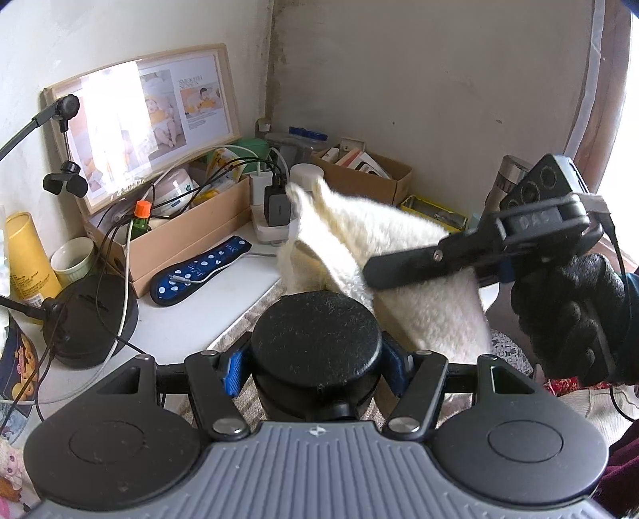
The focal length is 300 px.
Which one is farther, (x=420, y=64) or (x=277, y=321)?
(x=420, y=64)

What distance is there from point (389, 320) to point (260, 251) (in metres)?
0.389

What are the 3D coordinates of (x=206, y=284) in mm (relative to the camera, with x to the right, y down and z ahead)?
(-168, 27, 439)

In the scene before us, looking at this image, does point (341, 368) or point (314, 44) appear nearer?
point (341, 368)

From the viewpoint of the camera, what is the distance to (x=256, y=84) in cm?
64.4

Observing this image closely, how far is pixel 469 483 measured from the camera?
41 millimetres

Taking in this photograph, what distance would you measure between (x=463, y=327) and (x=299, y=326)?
0.288 ft

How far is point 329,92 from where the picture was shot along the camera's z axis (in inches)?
23.99

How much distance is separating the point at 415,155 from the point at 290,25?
0.442m

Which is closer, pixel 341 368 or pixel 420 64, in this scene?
pixel 341 368

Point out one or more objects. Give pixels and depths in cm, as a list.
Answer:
- cloth (416,233): 16.4 cm
- container (315,339): 10.9 cm

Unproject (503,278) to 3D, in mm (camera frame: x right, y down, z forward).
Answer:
(120, 7, 165)

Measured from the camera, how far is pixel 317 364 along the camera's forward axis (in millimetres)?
100

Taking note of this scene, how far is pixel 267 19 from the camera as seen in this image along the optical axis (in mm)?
544

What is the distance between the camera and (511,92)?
411mm

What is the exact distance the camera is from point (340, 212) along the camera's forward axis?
0.166 meters

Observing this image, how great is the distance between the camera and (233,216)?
0.528 meters

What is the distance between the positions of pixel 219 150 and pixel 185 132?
0.080m
